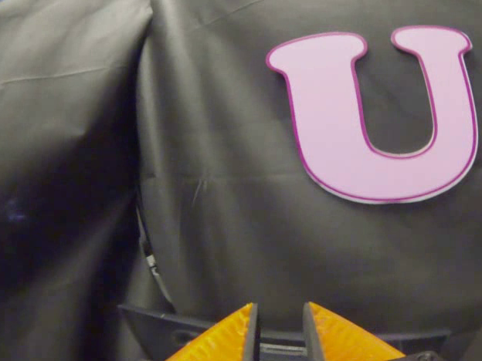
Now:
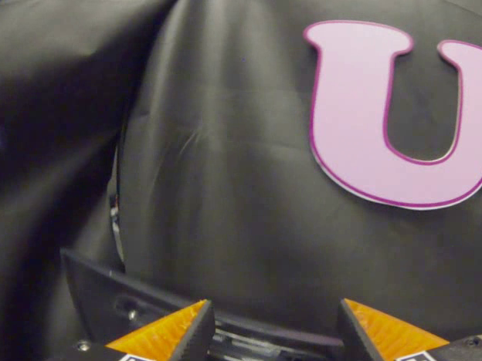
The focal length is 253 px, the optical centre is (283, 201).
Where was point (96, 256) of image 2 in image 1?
[147, 303]
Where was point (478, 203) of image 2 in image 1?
[476, 177]
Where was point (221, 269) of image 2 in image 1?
[260, 293]
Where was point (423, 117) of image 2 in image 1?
[398, 113]
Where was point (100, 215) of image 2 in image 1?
[141, 268]
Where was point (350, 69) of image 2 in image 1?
[317, 87]
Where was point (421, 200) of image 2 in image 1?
[419, 190]
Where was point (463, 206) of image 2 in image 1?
[462, 185]
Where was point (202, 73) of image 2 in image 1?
[189, 124]
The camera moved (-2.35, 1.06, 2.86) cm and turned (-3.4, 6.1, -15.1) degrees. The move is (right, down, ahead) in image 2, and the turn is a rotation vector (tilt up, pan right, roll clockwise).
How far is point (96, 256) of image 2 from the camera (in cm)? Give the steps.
Match in image 1: (147, 303)
Lens distortion: too large to triangulate
Depth by eye ≈ 28.0 cm
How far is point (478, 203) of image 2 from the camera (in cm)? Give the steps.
Match in image 1: (476, 177)
Lens distortion: too large to triangulate
Depth by eye ≈ 23.3 cm
